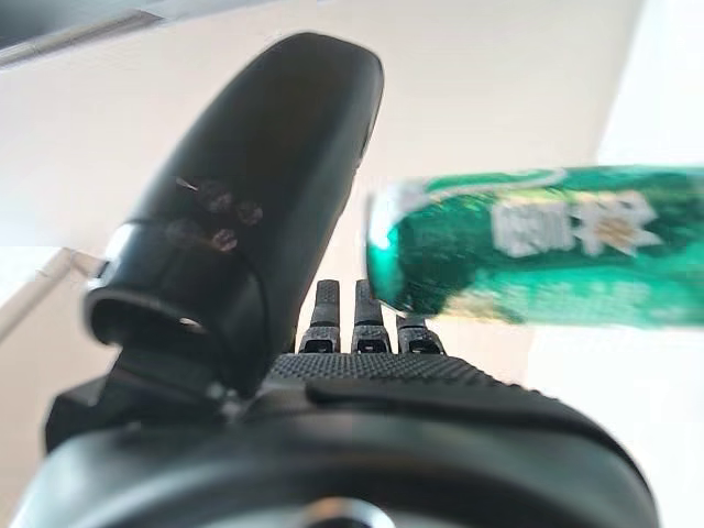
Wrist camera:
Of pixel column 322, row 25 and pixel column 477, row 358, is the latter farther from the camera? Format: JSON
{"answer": true}
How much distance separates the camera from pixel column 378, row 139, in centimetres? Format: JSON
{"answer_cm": 31.1}
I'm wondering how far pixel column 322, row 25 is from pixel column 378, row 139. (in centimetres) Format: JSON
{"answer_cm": 10.1}
